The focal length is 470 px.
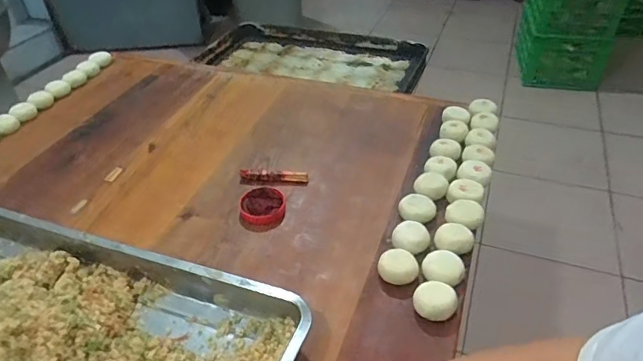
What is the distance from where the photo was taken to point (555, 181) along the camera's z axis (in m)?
1.64

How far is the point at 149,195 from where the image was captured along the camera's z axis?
74.4 cm

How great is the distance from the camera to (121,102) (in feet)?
3.20

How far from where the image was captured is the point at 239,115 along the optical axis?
2.985 ft

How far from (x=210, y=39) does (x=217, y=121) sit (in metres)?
1.77

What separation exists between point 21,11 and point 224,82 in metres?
2.05

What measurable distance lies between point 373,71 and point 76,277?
906 millimetres

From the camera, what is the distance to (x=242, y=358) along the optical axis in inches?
20.28

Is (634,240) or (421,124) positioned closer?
(421,124)

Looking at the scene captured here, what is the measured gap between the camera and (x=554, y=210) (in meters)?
1.58

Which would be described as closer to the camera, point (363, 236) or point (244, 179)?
point (363, 236)

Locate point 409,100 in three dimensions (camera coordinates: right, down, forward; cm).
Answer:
(17.2, -15.7, 92.8)

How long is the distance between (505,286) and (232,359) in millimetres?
1111

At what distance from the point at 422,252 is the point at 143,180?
45.9cm

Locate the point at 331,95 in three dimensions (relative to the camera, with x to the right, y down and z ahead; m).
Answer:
(0.019, -0.172, 0.955)

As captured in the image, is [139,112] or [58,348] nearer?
[58,348]

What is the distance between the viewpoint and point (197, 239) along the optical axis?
671 millimetres

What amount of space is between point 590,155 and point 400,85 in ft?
3.00

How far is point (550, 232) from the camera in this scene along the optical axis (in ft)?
4.74

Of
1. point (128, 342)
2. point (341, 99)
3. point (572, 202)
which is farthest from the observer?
point (572, 202)

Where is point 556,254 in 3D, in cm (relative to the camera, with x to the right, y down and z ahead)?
(68.9, 21.7, 139.2)

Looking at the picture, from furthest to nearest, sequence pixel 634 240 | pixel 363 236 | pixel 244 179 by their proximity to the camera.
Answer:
pixel 634 240
pixel 244 179
pixel 363 236

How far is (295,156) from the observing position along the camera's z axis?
80.7 centimetres
